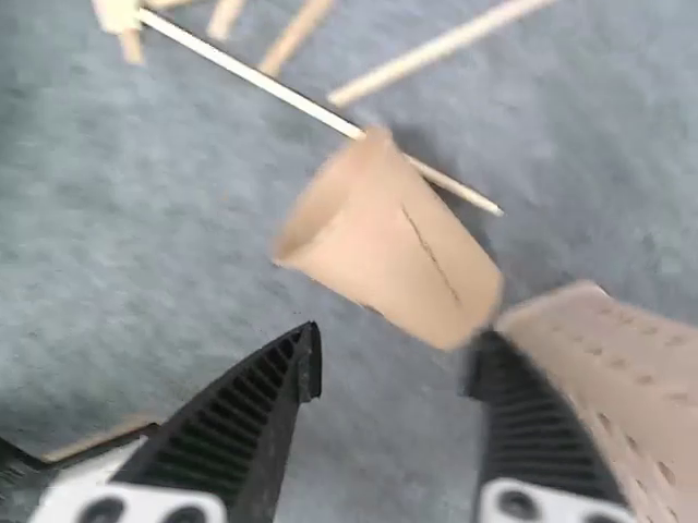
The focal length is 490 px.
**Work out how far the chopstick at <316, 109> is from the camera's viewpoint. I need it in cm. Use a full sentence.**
From where the picture was taken, the chopstick at <316, 109> is about 23.9 cm away.

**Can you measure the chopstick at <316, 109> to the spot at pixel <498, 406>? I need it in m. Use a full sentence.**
Going straight from the chopstick at <316, 109> to the spot at pixel <498, 406> covers 0.180 m.

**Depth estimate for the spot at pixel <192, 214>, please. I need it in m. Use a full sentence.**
The distance between the lens and the spot at pixel <192, 214> is 0.241 m.

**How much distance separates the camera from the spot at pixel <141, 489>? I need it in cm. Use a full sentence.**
The estimated depth of the spot at pixel <141, 489> from the camera is 7.3 cm.

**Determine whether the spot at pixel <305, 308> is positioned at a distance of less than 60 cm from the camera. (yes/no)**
Yes

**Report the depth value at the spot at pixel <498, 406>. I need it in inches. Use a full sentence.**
The z-distance from the camera to the spot at pixel <498, 406> is 3.9 in.

